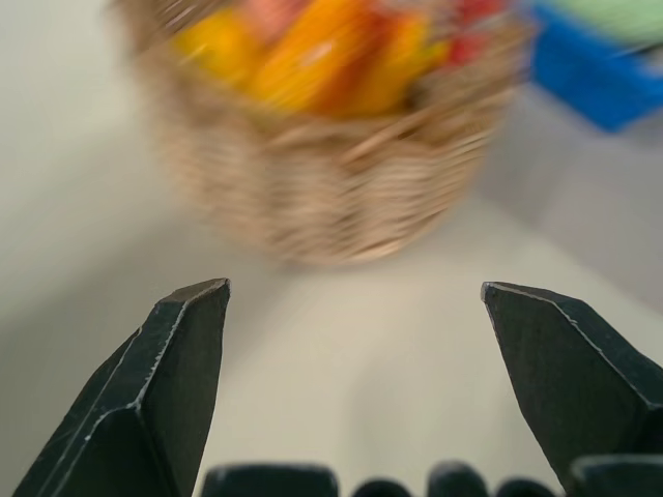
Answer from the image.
Between the spot at (292, 285) and the spot at (353, 93), which is further from where the shot was taken? Use a full sentence. Of the spot at (353, 93) and the spot at (292, 285), the camera is farther from the spot at (292, 285).
Between the spot at (166, 314) and the spot at (17, 236), which is further from where the shot was taken? Use a full sentence. Of the spot at (17, 236) and the spot at (166, 314), the camera is farther from the spot at (17, 236).
Between the spot at (325, 202) and the spot at (316, 256), which is further from where the shot was taken? Use a full sentence. Of the spot at (316, 256) and the spot at (325, 202), the camera is farther from the spot at (316, 256).
I'd like the distance from the camera to the spot at (300, 296). (in cm) Use a full sentence. The distance from the camera to the spot at (300, 296) is 22 cm.
Checking: how far is the spot at (316, 256) from the spot at (353, 93) (cm)? Use a full sentence. The distance from the spot at (316, 256) to the spot at (353, 93) is 8 cm.
